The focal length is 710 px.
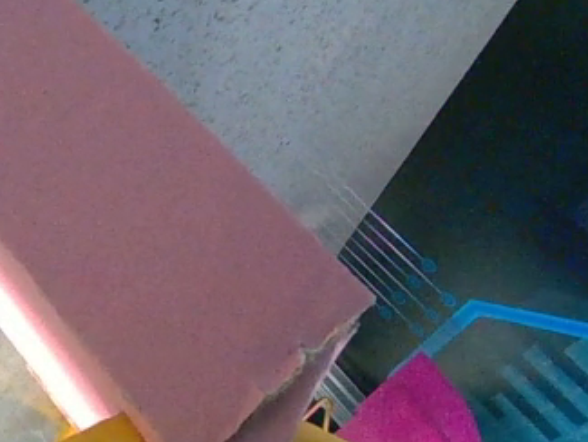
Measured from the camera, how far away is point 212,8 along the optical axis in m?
0.257

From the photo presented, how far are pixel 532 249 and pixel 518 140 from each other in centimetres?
10.8

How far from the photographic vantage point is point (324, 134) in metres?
0.474

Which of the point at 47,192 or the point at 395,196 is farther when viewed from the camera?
the point at 395,196

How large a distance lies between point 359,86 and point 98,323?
39.0 centimetres

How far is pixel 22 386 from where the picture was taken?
413 mm

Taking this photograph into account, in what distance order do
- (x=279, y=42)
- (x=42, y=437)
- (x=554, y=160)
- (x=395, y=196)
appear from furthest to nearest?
(x=395, y=196), (x=554, y=160), (x=42, y=437), (x=279, y=42)

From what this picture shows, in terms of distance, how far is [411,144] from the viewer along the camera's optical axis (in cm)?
69.5

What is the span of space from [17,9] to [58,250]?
0.121 feet

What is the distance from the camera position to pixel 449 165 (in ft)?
2.282

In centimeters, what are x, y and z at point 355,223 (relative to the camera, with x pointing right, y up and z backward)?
(6.6, -0.3, -80.0)

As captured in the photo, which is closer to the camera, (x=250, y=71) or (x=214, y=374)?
(x=214, y=374)

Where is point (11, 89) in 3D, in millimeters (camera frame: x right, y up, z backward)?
(-36, 17, -87)

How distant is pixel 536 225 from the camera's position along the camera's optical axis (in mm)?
665

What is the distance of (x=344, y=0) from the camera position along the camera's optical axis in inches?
13.29

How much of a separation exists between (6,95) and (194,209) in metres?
0.029

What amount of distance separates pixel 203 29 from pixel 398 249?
563mm

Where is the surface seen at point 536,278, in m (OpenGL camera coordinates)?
(0.223, -0.052, -0.694)

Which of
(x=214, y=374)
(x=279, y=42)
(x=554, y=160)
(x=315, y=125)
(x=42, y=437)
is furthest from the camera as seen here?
(x=554, y=160)

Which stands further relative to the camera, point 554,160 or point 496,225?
point 496,225

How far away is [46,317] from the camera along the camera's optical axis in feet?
0.266

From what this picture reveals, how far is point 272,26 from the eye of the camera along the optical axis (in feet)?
0.997
